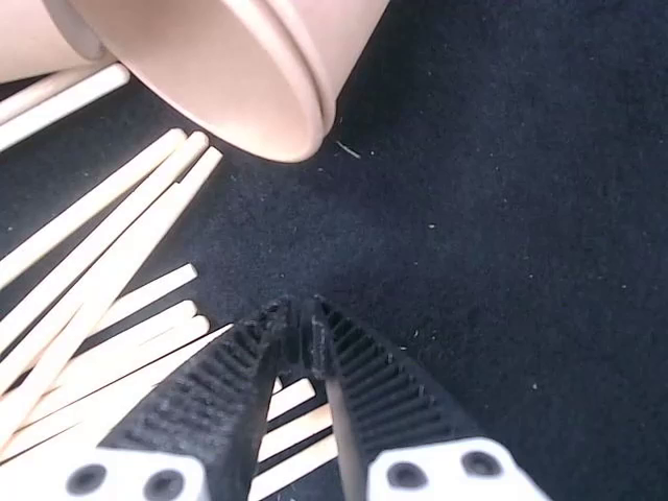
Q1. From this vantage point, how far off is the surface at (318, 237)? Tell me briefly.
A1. Approximately 0.135 m.

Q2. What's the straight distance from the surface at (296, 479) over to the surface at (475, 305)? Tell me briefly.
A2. I get 0.069 m.

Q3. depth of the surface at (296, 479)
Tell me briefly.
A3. Somewhere near 0.131 m.

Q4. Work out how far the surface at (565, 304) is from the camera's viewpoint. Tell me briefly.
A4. Its depth is about 0.135 m.

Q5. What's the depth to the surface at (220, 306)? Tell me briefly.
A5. Approximately 0.134 m.

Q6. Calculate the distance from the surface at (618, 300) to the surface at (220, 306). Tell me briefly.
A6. Looks like 0.113 m.

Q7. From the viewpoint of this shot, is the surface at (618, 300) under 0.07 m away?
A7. No.

